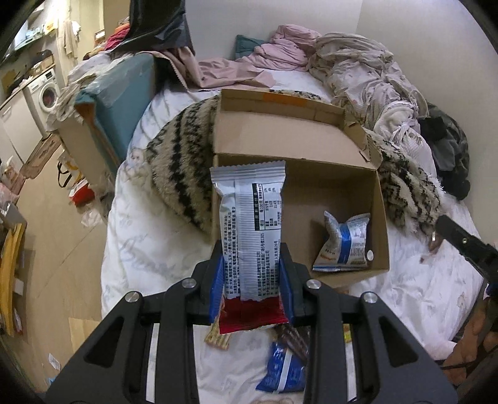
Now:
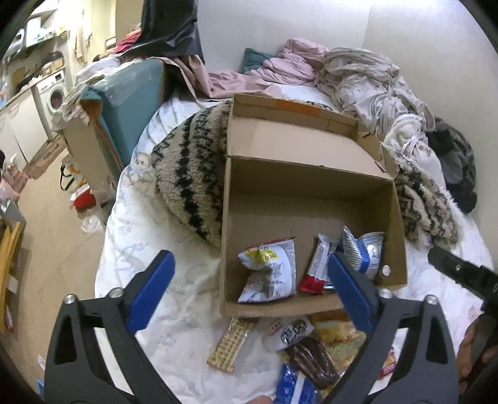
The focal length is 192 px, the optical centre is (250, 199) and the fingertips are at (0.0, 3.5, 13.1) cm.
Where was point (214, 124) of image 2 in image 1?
[203, 120]
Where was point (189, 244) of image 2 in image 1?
[184, 233]
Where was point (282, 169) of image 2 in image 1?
[266, 163]
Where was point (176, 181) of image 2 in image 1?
[170, 176]
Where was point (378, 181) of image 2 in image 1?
[361, 171]
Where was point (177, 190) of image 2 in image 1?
[172, 184]
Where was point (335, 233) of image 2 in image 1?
[320, 219]
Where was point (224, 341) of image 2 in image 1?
[219, 320]
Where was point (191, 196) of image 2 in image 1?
[184, 189]
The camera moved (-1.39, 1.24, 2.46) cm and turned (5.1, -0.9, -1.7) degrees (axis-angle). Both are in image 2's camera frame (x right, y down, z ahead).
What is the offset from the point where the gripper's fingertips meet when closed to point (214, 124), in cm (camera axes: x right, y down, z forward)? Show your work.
Same point in image 1: (203, 120)
Lens distortion: too large to triangulate
Depth by eye: about 31.2 cm
Right of the camera: about -6.3 cm
Down from the camera: about -12.9 cm
From the fingertips = (right, down, depth) - fingertips = (-6.3, -12.9, 31.2) - (0.0, 3.5, 13.1) = (-6.3, -16.4, 18.1) cm
Between the fingers? no
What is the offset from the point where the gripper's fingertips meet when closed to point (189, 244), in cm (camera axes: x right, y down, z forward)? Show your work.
Same point in image 1: (184, 233)
Lens distortion: small
With the camera's turn undone = (184, 233) rotated by (-5.1, 0.9, 1.7) degrees = (185, 249)
Disparity in y = 249 - 244 = 5 px, too small to triangulate
Depth by eye: about 30.3 cm
Right of the camera: about -10.2 cm
Down from the camera: about 7.6 cm
From the fingertips = (right, down, depth) - fingertips = (-10.2, 7.6, 30.3) - (0.0, 3.5, 13.1) = (-10.2, 4.1, 17.2) cm
Between the fingers? no
